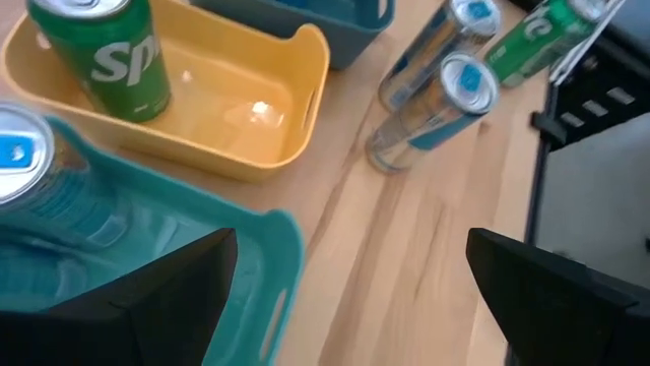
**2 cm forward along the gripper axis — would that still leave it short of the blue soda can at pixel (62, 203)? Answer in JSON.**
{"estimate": true}

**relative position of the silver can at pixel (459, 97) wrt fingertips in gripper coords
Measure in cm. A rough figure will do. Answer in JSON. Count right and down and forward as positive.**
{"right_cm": 9, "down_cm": -3, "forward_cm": 15}

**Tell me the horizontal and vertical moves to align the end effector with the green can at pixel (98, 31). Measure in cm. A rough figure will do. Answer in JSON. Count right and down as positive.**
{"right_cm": -15, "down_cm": -8}

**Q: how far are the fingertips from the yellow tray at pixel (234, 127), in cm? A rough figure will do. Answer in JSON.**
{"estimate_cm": 25}

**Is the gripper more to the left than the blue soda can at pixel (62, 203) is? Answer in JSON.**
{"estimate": false}

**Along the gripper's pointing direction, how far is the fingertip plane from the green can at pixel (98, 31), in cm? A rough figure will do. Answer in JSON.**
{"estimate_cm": 12}

